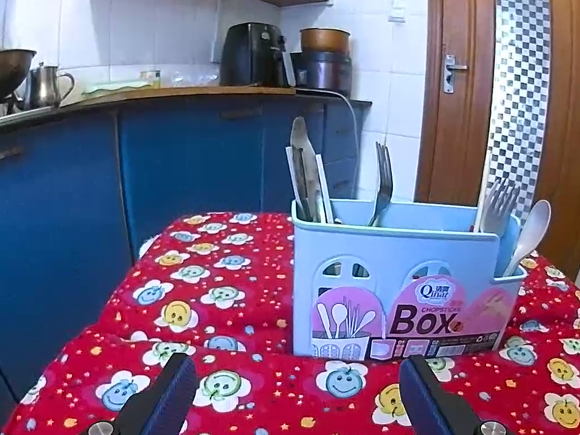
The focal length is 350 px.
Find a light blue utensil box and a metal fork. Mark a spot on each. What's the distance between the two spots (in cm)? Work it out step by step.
Light blue utensil box: at (415, 283), depth ≈ 23.3 cm
Metal fork: at (386, 185), depth ≈ 25.6 cm
Difference in the image plane ≈ 7.4 cm
Depth difference = 25.6 - 23.3 = 2.3 cm
Straight-line distance = √(difference in the image plane² + depth difference²) = √(7.4² + 2.3²) = 7.7 cm
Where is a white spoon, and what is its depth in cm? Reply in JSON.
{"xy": [539, 218], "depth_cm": 25.4}
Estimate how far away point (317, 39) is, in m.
1.305
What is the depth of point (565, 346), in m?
0.259
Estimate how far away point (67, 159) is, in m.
0.521
